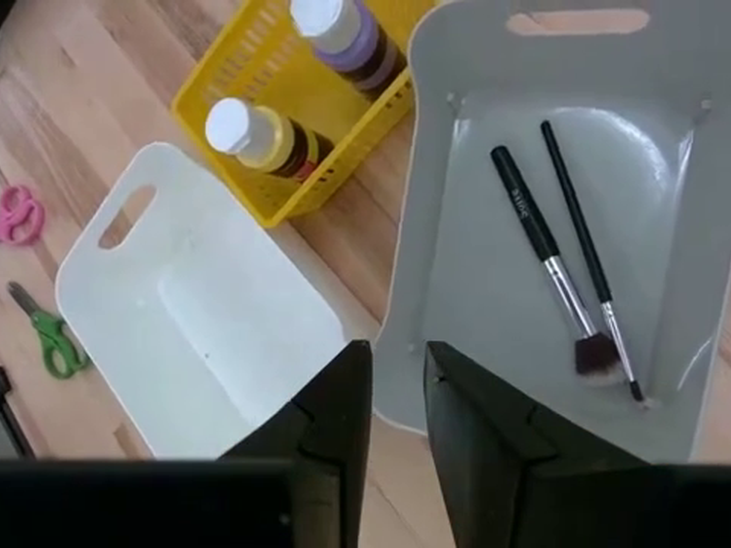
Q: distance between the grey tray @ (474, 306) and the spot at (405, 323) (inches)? 1.8 inches
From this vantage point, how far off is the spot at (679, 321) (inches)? 9.1 inches
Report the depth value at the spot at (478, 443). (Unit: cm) 7.1 centimetres
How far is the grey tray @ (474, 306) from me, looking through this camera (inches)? 11.6 inches
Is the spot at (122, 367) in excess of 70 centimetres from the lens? no
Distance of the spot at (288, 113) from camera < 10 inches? no
